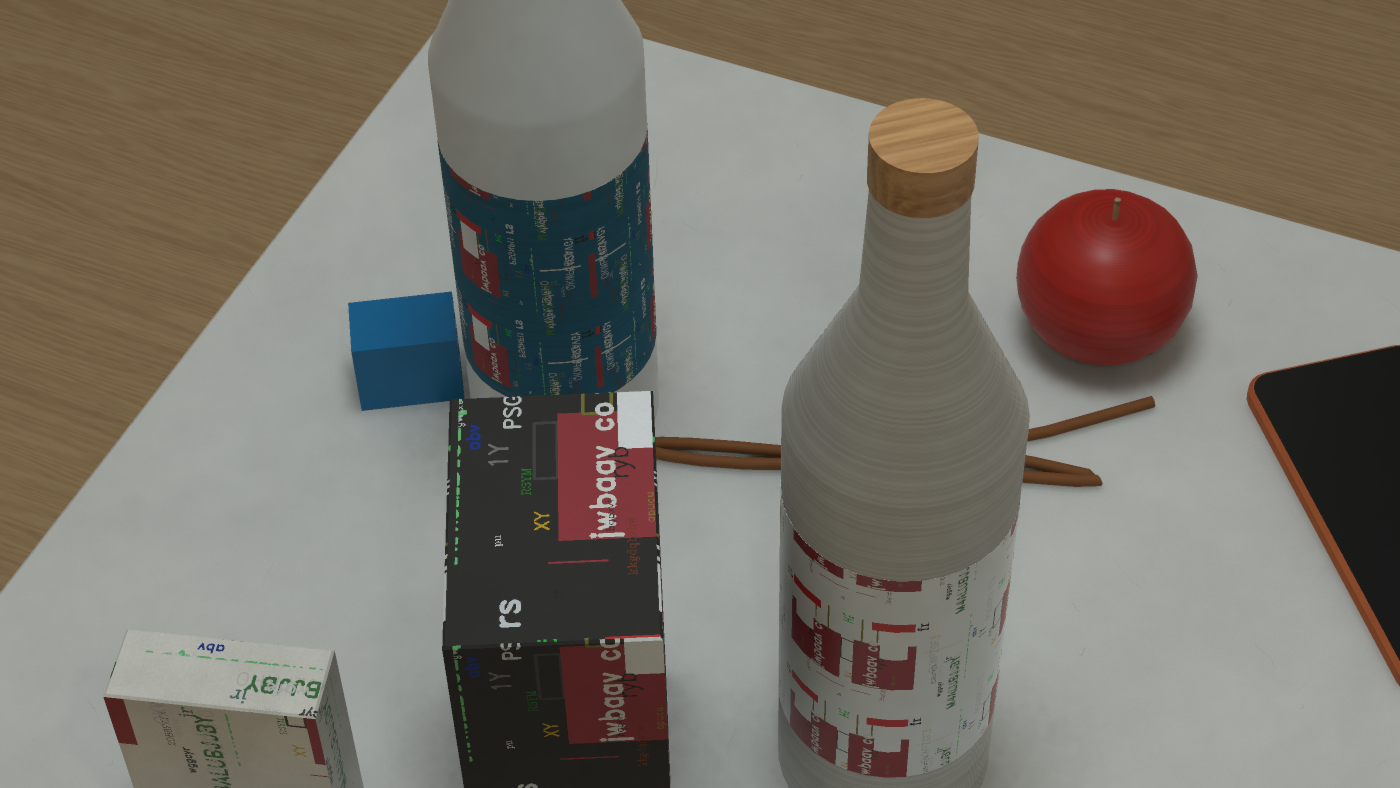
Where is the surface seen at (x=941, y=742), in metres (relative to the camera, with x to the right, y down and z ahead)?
(0.081, 0.117, 0.858)

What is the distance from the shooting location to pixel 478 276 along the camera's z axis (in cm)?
94.2

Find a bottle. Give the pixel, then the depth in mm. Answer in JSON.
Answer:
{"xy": [900, 490], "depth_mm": 756}

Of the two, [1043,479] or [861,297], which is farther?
[1043,479]

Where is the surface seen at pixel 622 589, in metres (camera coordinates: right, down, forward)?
(-0.024, 0.059, 0.776)

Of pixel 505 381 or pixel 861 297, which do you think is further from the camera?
pixel 505 381

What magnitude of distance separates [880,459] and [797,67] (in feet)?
4.575

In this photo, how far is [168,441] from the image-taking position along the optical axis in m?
1.026

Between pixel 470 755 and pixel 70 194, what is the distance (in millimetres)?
1327

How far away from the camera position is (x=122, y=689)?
83.3 centimetres

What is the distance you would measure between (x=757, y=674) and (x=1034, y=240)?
213mm

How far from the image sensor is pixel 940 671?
0.826m

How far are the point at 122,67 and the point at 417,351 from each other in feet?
3.954

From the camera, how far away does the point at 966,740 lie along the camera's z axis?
869 millimetres

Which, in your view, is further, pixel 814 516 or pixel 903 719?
pixel 903 719

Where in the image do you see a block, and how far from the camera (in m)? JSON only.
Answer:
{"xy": [405, 351], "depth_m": 1.012}

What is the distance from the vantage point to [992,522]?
30.73 inches

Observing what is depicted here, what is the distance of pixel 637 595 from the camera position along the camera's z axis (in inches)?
30.48

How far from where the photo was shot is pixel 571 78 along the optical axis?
86.8 cm
